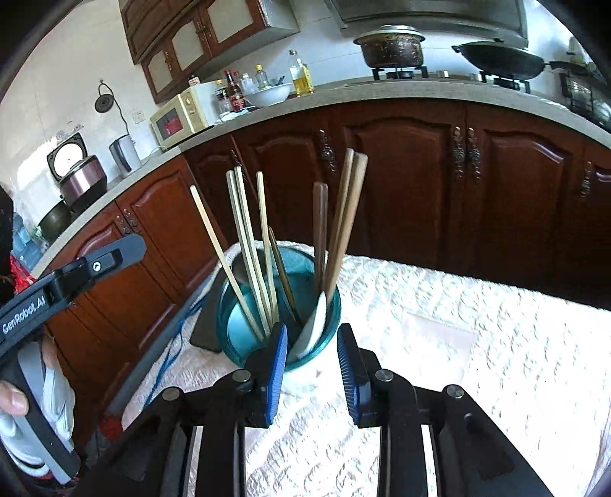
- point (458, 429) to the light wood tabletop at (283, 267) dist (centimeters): not in frame
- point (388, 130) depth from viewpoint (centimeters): 53.0
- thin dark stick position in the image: (282, 272)
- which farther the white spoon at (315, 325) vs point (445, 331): point (445, 331)
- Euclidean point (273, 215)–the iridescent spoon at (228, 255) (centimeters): iridescent spoon not found
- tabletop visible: yes
